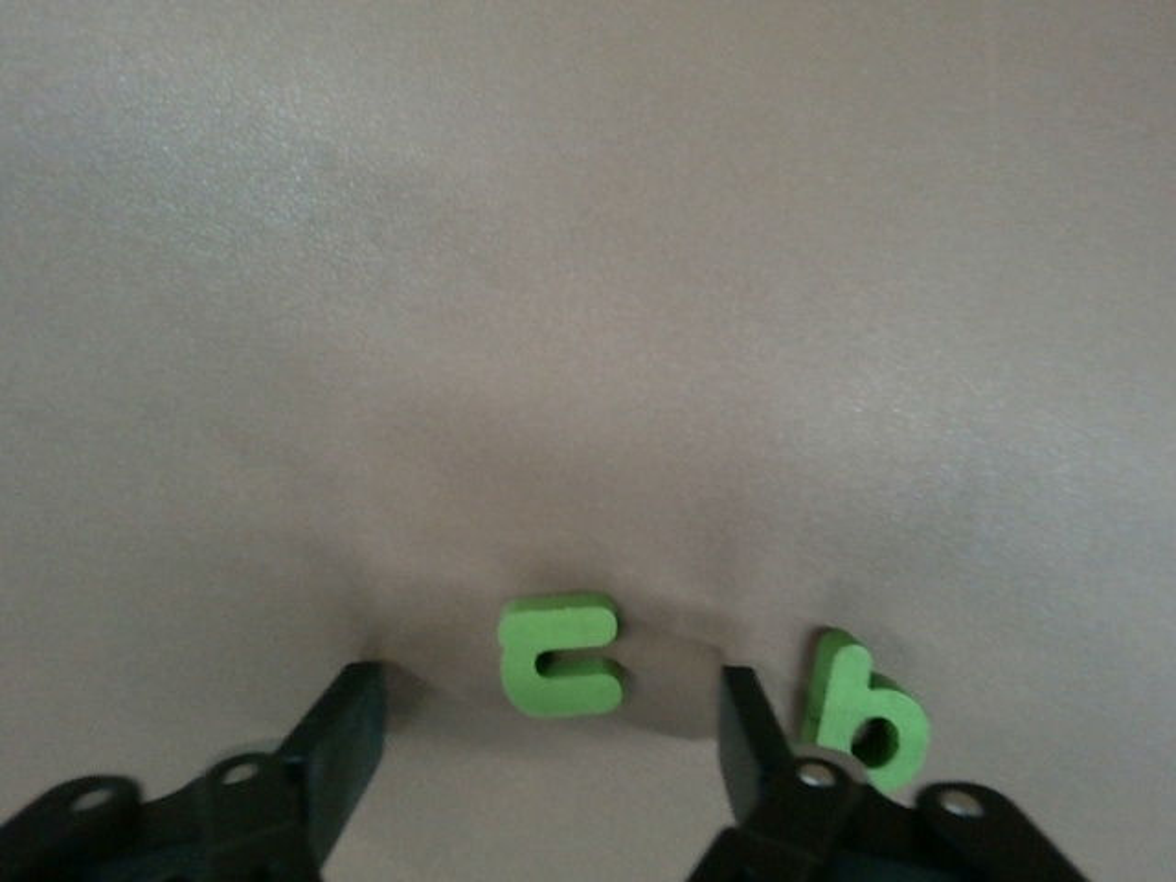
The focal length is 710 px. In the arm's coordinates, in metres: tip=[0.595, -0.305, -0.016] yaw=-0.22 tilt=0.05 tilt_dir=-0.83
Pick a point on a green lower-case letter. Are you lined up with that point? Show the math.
Green lower-case letter: at (561, 623)
Going straight down, the gripper lands at: (549, 718)
Error right in the picture ≈ 0.004 m
Error up in the picture ≈ 0.030 m
Picture right, in the arm's axes = (cos(yaw), sin(yaw)) = (cos(-0.22), sin(-0.22)) = (0.976, -0.218)
Picture up, in the arm's axes = (-sin(yaw), cos(yaw)) = (0.218, 0.976)
Move = error right × picture right + error up × picture up = 0.004 × (0.976, -0.218) + 0.030 × (0.218, 0.976) = (0.010, 0.028) m
Goal = tip + move = (0.595, -0.305) + (0.010, 0.028) = (0.605, -0.277) m
Distance to move = √(0.010² + 0.028²) = 0.030 m
Lined up (within 0.02 m)? 0.030 ≥ 0.02, so no
